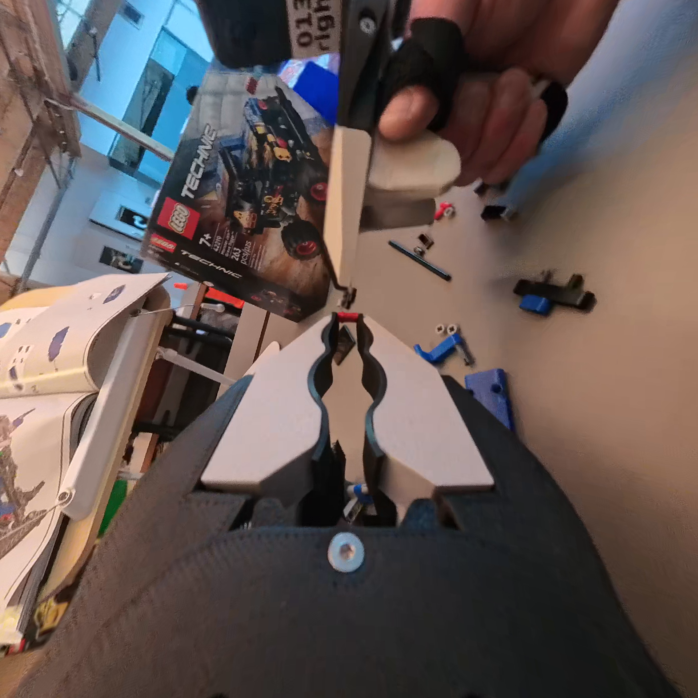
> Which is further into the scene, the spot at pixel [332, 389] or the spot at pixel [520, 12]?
It would be the spot at pixel [332, 389].
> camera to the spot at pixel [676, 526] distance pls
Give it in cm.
10.7 cm.
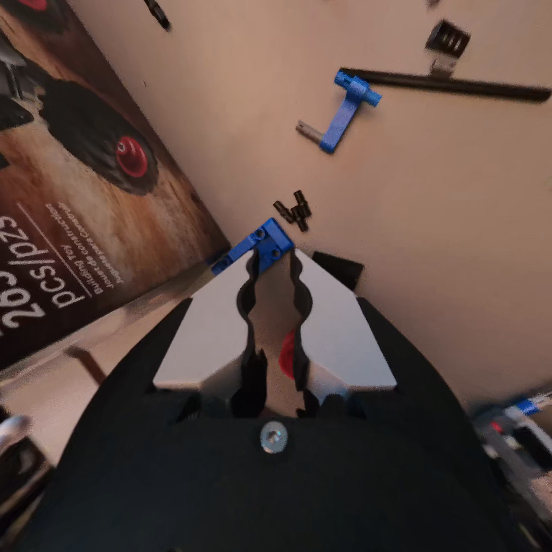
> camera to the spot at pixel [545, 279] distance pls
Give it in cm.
12.9 cm.
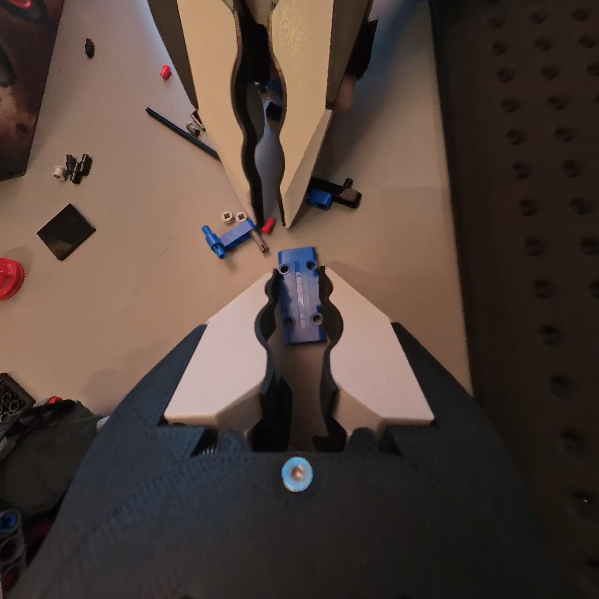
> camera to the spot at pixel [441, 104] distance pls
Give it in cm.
16.6 cm.
